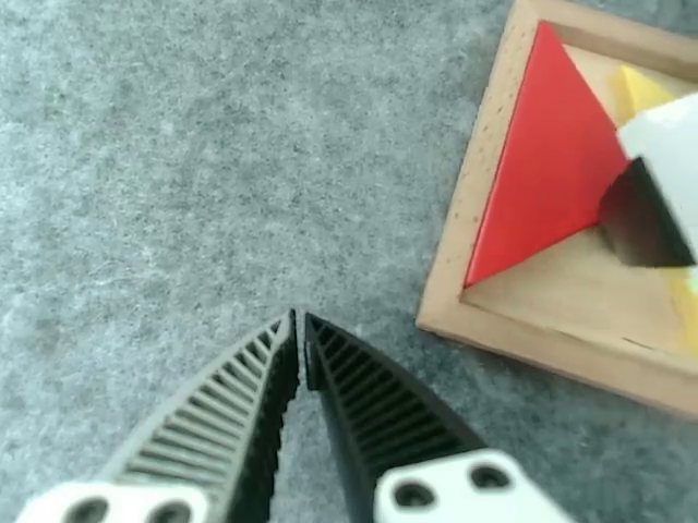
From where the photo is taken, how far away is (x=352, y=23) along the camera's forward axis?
0.146 metres

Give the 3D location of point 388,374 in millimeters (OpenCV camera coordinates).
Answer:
(10, 23, 98)

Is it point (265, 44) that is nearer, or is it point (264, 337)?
point (264, 337)

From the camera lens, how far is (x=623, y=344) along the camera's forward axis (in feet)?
0.421

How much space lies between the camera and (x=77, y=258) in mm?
133

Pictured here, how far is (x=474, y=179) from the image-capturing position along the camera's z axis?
13.5 centimetres

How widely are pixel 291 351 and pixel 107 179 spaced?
7.2 cm

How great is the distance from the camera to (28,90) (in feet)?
0.467

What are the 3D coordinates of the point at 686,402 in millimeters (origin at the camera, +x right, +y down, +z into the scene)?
(88, 37, 125)

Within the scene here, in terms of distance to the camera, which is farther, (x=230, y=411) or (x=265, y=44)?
(x=265, y=44)

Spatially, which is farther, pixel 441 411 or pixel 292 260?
pixel 292 260

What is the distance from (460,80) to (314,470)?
0.113 m

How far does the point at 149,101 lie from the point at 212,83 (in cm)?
1.8

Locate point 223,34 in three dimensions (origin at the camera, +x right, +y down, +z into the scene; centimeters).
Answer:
(-3.3, -6.4, 14.5)

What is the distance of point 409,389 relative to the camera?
9.2 cm

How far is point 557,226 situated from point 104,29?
14.0cm

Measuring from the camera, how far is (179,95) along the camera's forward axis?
141 millimetres

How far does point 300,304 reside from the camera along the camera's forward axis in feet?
0.433

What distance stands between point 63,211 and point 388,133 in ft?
0.301

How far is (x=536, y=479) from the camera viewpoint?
12.6cm

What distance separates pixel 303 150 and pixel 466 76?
0.051 metres

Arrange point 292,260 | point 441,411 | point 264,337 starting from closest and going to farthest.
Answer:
point 441,411, point 264,337, point 292,260

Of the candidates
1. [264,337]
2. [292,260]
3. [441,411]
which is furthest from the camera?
[292,260]
